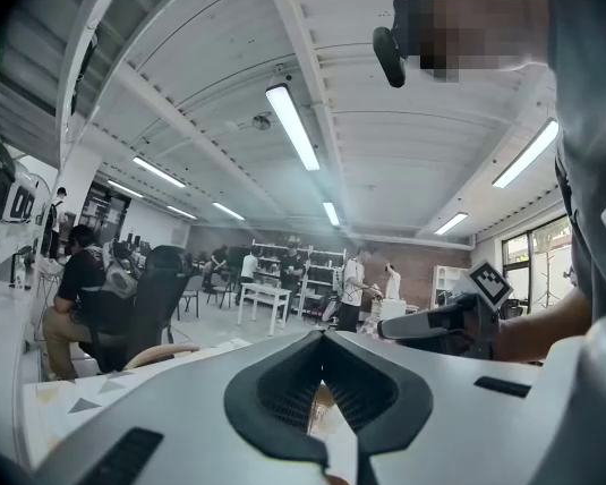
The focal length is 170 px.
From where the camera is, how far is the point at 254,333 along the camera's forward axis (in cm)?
272.5

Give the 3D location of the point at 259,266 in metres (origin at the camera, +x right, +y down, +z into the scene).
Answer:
(-1.228, 0.691, 4.761)

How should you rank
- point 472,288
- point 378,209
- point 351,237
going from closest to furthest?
point 472,288, point 378,209, point 351,237

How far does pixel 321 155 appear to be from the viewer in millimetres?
2434

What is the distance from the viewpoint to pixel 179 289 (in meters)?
0.98

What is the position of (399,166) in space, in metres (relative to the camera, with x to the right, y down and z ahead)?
(1.434, -1.169, 2.196)

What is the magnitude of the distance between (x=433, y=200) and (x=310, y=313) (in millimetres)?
4030

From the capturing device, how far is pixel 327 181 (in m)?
3.11

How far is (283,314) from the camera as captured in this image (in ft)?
10.78

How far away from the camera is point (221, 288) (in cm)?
394.0

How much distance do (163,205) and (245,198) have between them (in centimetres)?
244.9

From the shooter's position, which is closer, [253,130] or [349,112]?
[349,112]

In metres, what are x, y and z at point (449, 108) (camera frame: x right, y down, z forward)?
(1.453, -1.396, 1.090)

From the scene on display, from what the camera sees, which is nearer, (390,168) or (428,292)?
(390,168)

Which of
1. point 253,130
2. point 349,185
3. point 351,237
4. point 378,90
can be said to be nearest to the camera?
point 378,90

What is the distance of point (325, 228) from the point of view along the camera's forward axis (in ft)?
16.09

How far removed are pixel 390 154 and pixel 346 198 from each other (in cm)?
131.1

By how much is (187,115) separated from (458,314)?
3108 mm

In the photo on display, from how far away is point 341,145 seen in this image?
2.13 m

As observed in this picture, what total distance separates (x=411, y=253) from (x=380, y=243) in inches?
37.13

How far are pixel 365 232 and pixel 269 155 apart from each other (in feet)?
10.77

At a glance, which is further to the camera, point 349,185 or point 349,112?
point 349,185

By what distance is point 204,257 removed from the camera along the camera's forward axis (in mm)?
4622
